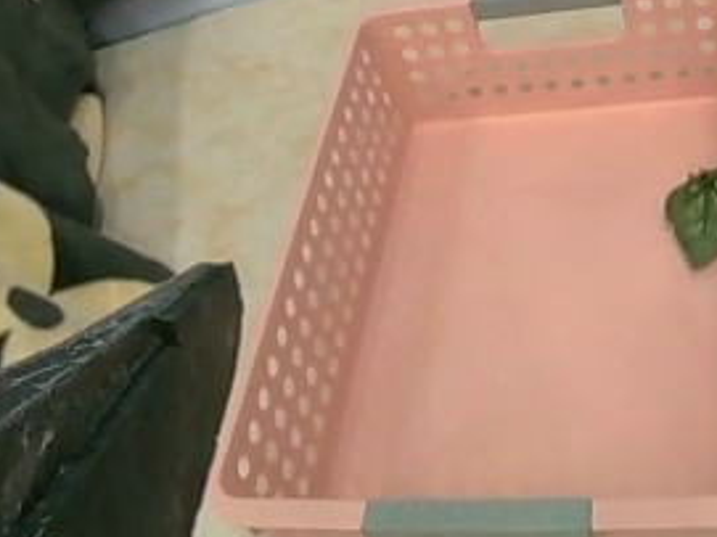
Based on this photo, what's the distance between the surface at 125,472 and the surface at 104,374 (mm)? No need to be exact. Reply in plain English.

Close to 12 millimeters.

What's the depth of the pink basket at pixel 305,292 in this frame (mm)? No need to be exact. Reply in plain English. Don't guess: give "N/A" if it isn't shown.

The pink basket at pixel 305,292 sits about 478 millimeters away.

